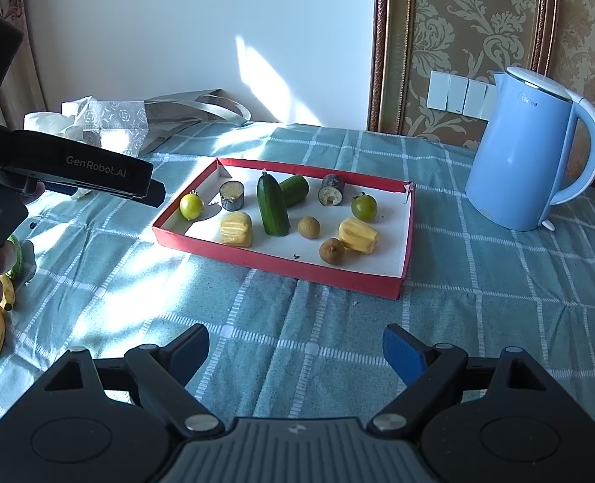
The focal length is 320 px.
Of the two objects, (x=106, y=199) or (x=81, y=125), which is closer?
(x=106, y=199)

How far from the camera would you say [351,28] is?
62.6 cm

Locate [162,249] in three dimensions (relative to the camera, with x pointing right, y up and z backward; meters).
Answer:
(-0.179, -0.010, -0.401)

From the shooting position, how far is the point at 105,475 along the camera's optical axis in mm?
33

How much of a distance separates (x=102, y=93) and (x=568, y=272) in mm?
1337

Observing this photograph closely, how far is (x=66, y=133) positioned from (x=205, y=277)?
52.3 centimetres

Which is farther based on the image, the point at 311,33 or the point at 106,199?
the point at 311,33

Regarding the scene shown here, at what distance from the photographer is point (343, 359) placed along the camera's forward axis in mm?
288

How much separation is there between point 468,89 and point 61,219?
2.819ft

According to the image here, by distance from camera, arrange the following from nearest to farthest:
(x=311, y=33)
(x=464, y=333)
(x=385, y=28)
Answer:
(x=464, y=333) → (x=385, y=28) → (x=311, y=33)

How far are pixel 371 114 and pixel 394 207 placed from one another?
336 mm

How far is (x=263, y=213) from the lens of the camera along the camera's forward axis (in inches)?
15.64

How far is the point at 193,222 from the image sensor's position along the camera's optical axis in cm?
43.5

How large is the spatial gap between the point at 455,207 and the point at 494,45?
0.414 metres

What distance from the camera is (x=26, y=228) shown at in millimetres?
451

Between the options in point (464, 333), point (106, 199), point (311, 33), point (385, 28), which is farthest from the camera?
point (311, 33)

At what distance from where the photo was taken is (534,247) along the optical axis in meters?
0.388

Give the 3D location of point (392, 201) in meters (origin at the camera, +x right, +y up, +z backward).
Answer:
(0.139, 0.059, -0.452)

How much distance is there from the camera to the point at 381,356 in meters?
0.288

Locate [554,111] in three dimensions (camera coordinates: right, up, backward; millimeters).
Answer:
(337, 175, -293)

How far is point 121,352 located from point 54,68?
3.972ft

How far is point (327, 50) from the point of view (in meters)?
0.682

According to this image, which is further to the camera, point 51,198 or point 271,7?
point 271,7
